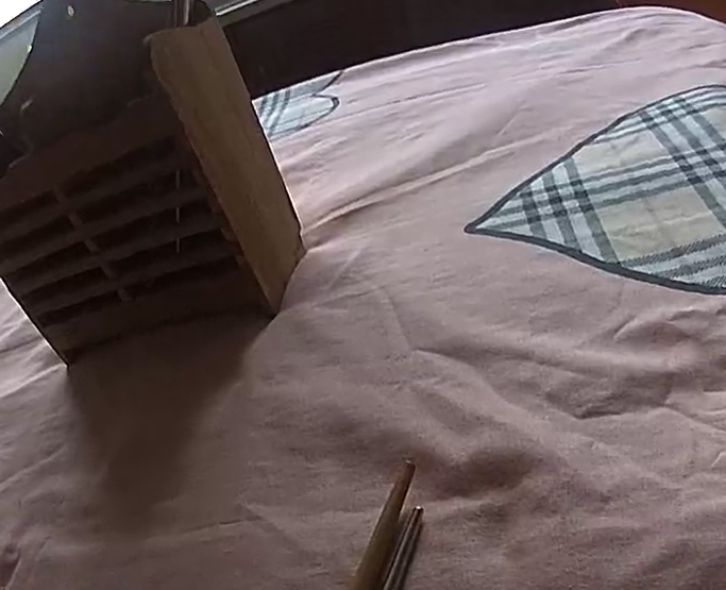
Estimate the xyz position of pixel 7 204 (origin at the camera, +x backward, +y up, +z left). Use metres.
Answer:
(-0.288, 0.054, 0.172)

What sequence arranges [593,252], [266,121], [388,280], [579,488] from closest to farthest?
[579,488], [593,252], [388,280], [266,121]

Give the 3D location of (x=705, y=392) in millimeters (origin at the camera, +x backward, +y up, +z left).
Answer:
(-181, -26, -105)

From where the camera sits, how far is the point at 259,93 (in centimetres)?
142.6

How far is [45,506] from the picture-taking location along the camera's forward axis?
247mm

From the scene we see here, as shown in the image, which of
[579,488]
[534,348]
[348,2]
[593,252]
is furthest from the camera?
[348,2]

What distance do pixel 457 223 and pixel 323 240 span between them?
0.238 ft

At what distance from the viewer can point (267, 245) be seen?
30.9 cm

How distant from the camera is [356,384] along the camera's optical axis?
24.0 cm

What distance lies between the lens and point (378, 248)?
319 mm

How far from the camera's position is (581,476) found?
0.169 m

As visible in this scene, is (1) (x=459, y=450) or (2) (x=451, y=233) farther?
(2) (x=451, y=233)

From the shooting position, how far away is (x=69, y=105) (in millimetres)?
280

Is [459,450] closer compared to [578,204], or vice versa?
[459,450]

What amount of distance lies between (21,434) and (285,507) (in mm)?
183

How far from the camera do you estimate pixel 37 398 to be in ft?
1.067

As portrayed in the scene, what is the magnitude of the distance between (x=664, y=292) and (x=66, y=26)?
30.6 centimetres

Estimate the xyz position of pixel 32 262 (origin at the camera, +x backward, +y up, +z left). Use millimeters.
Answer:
(-309, 26, 169)

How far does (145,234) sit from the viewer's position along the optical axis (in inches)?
11.42

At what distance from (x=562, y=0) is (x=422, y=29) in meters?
0.297

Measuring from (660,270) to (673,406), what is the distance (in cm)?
7.4

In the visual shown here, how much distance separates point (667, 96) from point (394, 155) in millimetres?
175

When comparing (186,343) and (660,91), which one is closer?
(186,343)
